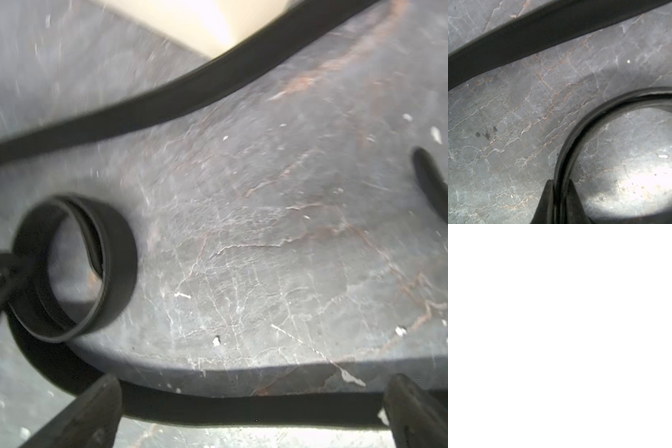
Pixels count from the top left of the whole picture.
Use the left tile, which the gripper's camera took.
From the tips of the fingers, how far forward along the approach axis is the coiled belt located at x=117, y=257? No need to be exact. That'd be 11 centimetres.
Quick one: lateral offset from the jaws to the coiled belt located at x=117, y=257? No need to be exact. That's 11 centimetres to the left.
